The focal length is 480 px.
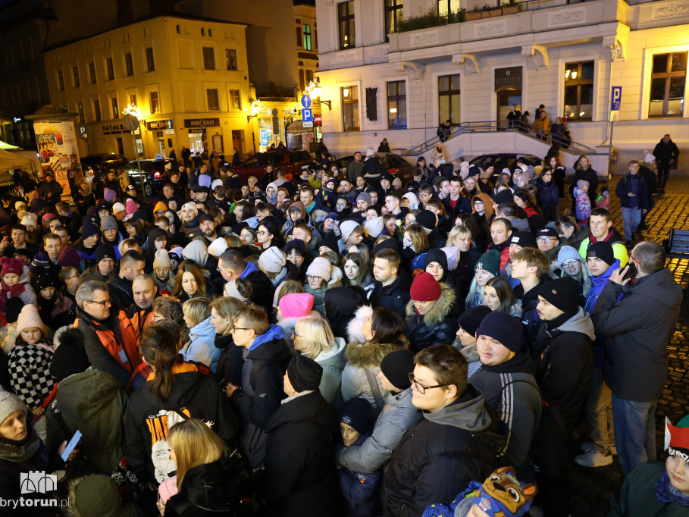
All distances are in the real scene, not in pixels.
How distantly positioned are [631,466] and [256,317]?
332 cm

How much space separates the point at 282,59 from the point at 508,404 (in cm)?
4526

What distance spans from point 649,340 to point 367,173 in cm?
1050

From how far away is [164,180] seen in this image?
53.5ft

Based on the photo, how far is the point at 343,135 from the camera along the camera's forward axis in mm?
27800

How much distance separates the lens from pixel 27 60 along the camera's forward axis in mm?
46515

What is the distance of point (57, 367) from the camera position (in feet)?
11.6

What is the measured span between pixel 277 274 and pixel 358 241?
4.47 feet

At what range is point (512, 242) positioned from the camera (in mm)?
5407

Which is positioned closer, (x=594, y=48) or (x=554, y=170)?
(x=554, y=170)

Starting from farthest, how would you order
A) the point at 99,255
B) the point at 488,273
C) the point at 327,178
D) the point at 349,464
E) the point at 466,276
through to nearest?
1. the point at 327,178
2. the point at 99,255
3. the point at 466,276
4. the point at 488,273
5. the point at 349,464

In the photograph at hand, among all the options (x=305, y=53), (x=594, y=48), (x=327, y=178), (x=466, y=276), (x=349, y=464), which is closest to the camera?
(x=349, y=464)

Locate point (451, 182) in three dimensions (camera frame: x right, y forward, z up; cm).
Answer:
(203, 920, 145)

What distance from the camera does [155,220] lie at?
31.9 ft

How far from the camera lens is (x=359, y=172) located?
15658 mm

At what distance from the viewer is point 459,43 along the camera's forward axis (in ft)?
72.0

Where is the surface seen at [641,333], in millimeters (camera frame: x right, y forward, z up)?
(2329, 3818, -585)

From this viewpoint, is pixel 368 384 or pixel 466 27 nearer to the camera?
pixel 368 384

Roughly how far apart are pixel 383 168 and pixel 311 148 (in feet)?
55.6

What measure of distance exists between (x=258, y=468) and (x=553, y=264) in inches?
148

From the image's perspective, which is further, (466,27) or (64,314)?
(466,27)

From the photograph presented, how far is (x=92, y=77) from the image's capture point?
137ft

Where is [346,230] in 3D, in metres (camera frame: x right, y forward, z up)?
(0.02, 7.28, 0.42)
